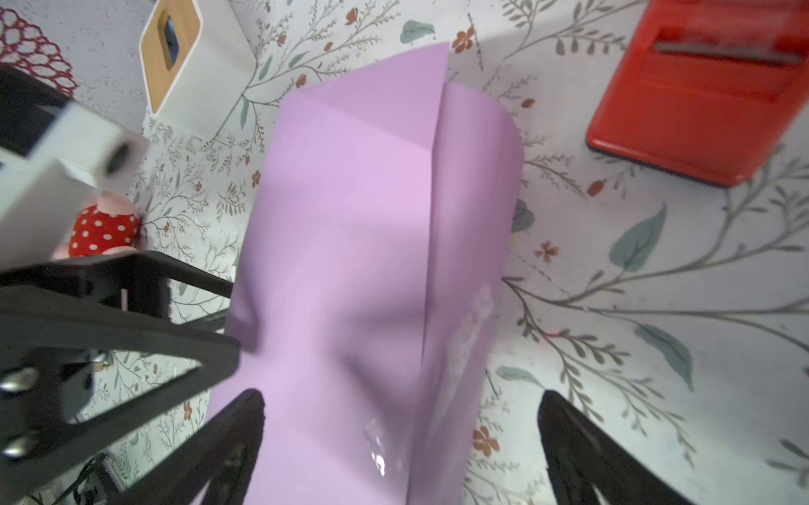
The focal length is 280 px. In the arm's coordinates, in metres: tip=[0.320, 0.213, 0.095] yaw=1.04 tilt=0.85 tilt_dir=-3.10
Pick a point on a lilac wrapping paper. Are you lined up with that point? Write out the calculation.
Lilac wrapping paper: at (363, 300)
Spot straight below the gripper: (477, 370)
Error right in the image ≈ -0.020 m
Error up in the image ≈ 0.034 m
Image right, in the arm's axes = (cos(yaw), sin(yaw)) = (cos(1.04), sin(1.04)) = (0.506, 0.862)
Image up, in the arm's axes = (-sin(yaw), cos(yaw)) = (-0.862, 0.506)
Move = error right · image right + error up · image up = -0.020 · (0.506, 0.862) + 0.034 · (-0.862, 0.506) = (-0.039, 0.000) m
Goal = tip + move = (0.320, 0.213) + (-0.039, 0.000) = (0.281, 0.213) m
Distance to move = √((-0.039)² + 0.000²) = 0.039 m
Lined up (within 0.02 m)? 0.039 ≥ 0.02, so no
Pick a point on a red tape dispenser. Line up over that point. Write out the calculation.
Red tape dispenser: at (706, 95)
Spot straight below the gripper: (477, 370)
Error right in the image ≈ 0.094 m
Error up in the image ≈ 0.092 m
Image right, in the arm's axes = (cos(yaw), sin(yaw)) = (cos(1.04), sin(1.04)) = (0.506, 0.862)
Image up, in the arm's axes = (-sin(yaw), cos(yaw)) = (-0.862, 0.506)
Move = error right · image right + error up · image up = 0.094 · (0.506, 0.862) + 0.092 · (-0.862, 0.506) = (-0.032, 0.128) m
Goal = tip + move = (0.320, 0.213) + (-0.032, 0.128) = (0.288, 0.341) m
Distance to move = √((-0.032)² + 0.128²) = 0.132 m
Already lined up (within 0.02 m)? 0.132 ≥ 0.02, so no
